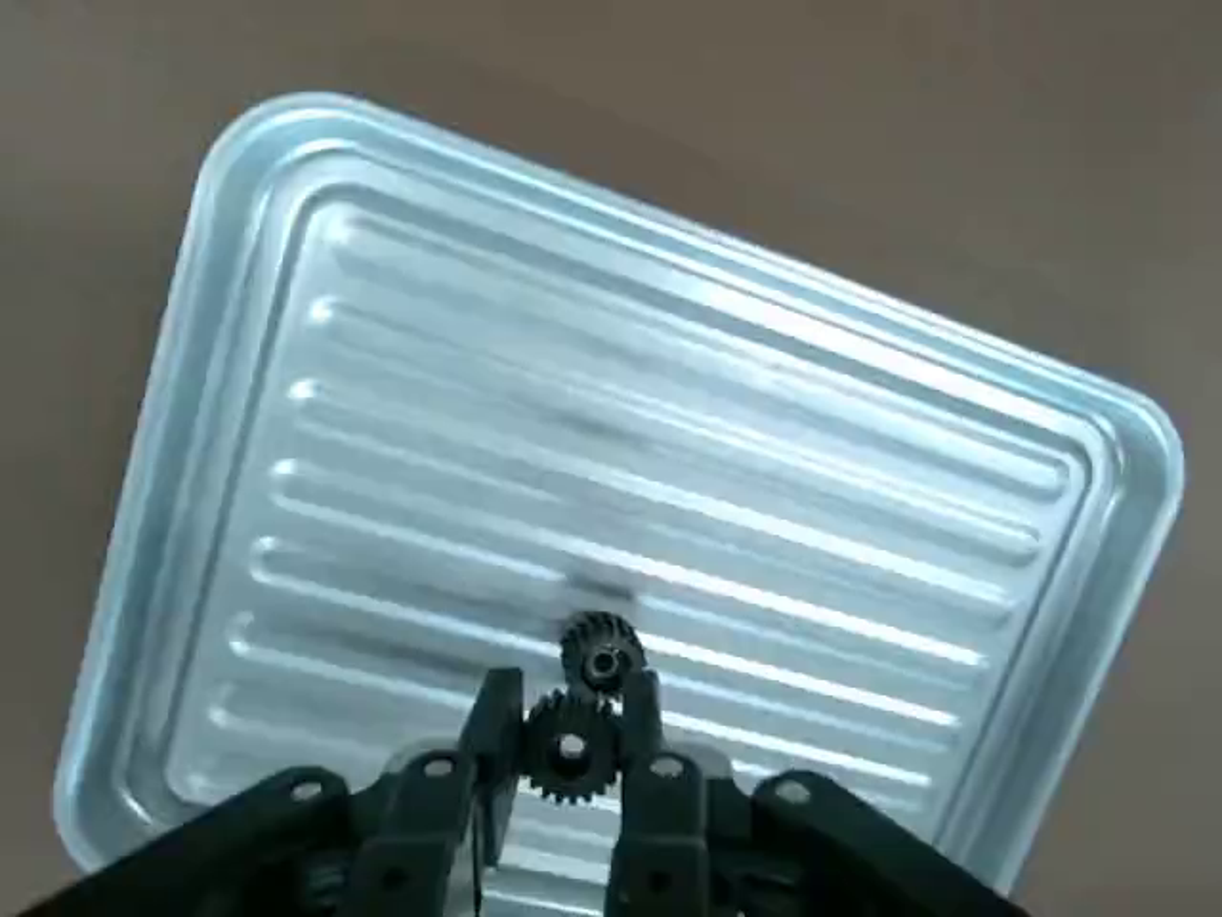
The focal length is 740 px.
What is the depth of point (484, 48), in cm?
17.0
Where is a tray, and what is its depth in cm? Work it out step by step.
Location: (631, 459)
Opposite edges: (130, 462), (1096, 692)
Span in the image = √((1096 − 130)² + (692 − 462)²) = 993 px
Real span ≈ 25.5 cm
Distance = focal length × real span / span in the image = 740 × 25.5 / 993 = 19.0 cm
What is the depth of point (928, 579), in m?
0.20
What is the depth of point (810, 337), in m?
0.19
